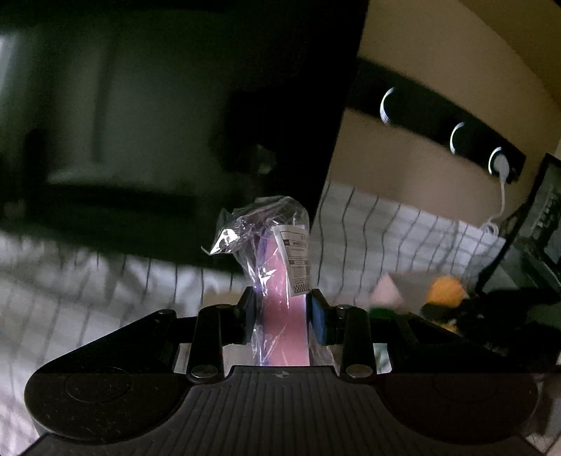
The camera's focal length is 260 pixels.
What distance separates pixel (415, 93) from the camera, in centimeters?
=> About 32.8 centimeters.
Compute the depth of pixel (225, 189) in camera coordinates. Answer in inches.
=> About 10.3 inches.
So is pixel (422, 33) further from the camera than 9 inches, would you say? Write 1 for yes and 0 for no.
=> 1
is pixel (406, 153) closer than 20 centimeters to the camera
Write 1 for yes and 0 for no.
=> 0
